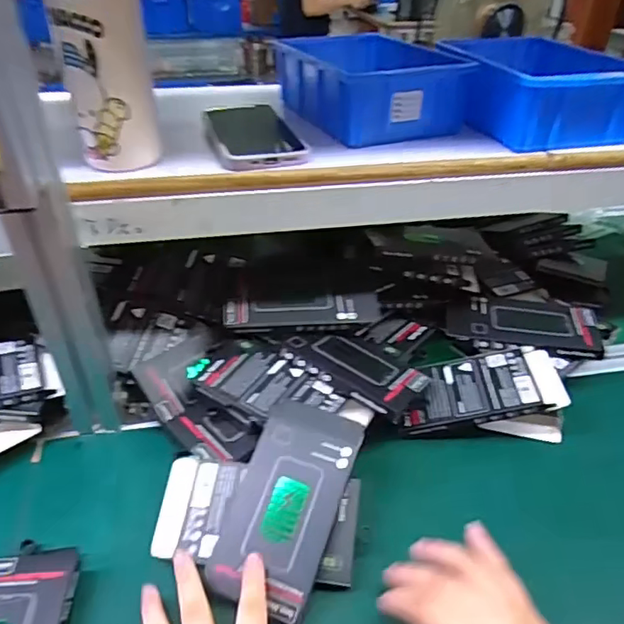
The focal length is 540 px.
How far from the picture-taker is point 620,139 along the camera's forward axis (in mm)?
499

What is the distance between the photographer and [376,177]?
17.68 inches

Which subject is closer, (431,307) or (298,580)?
(298,580)

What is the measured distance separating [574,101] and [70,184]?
1.365 feet

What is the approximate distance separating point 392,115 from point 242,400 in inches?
11.34

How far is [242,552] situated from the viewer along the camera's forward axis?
0.394m

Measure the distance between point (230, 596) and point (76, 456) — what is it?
21.4cm

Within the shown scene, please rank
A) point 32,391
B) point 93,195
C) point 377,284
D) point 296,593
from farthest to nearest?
point 377,284 > point 32,391 > point 93,195 > point 296,593

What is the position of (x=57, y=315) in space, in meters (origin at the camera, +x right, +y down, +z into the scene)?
(-0.206, 0.003, 0.437)

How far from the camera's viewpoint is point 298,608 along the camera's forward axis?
0.373 meters

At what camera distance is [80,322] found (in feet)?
1.474

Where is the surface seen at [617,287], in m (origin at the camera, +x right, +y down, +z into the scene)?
(0.722, -0.058, 1.278)

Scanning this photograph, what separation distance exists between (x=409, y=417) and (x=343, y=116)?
283 millimetres

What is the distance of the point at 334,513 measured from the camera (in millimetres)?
410

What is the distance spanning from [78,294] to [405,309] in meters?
0.344

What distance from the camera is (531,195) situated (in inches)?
47.94

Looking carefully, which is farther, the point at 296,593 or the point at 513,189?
the point at 513,189

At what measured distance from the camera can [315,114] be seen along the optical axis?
1.744 ft

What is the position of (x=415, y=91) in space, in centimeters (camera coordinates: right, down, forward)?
(9.3, -19.8, 48.7)

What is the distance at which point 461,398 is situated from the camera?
513mm

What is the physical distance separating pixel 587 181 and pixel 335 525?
39.43 inches

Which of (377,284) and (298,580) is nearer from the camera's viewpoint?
(298,580)

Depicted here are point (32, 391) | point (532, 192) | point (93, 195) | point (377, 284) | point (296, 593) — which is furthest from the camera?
point (532, 192)
